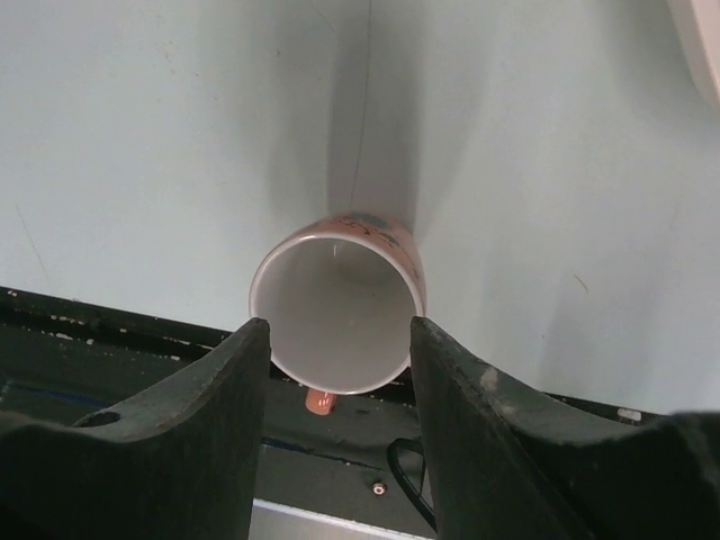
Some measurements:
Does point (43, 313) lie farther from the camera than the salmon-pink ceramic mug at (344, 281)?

yes

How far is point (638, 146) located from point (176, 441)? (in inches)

around 11.2 inches

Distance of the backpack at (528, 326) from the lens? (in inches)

I can't tell, because I don't see any backpack.

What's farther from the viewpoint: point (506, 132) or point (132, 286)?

point (132, 286)

